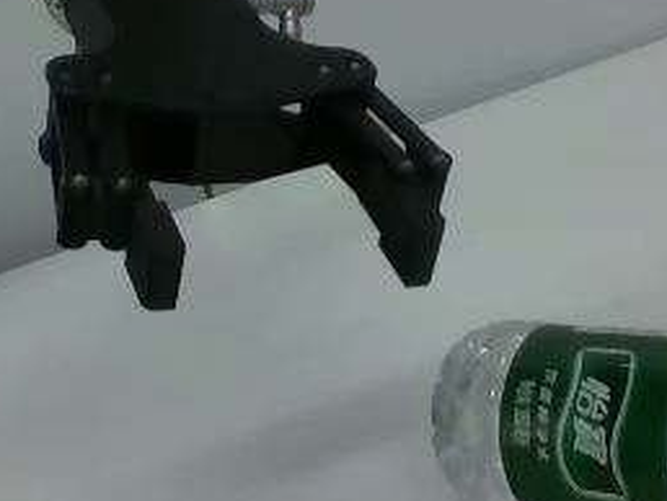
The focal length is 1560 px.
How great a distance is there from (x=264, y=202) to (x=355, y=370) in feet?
0.781

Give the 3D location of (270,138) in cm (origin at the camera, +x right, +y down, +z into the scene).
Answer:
(-1.7, -3.1, 42.9)

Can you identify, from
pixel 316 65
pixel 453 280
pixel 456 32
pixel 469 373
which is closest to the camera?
pixel 316 65

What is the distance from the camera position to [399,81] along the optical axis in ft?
3.028

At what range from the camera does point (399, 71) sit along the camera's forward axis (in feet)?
3.026

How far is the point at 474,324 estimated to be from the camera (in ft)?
2.149

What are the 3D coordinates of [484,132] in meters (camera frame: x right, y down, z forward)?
(0.085, -0.066, 0.880)

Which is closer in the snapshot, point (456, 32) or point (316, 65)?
point (316, 65)

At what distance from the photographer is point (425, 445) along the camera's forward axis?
575 millimetres

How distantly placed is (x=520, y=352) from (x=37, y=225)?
1.519 ft

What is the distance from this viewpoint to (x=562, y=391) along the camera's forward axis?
18.52 inches

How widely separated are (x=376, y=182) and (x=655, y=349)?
9.9 centimetres

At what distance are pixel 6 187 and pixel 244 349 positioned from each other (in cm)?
24.7

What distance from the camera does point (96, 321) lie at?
0.771 meters

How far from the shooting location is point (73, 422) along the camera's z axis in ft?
2.204

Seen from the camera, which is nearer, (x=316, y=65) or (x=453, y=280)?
(x=316, y=65)

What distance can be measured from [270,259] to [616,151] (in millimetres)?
183

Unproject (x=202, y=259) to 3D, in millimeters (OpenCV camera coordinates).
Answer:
(-68, 5, 811)

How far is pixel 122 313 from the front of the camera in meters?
0.772

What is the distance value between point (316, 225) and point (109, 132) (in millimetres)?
402

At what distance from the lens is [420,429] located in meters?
0.586

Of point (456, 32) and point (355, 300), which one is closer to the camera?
point (355, 300)

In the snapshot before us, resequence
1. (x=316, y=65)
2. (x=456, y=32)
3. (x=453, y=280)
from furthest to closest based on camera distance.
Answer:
1. (x=456, y=32)
2. (x=453, y=280)
3. (x=316, y=65)
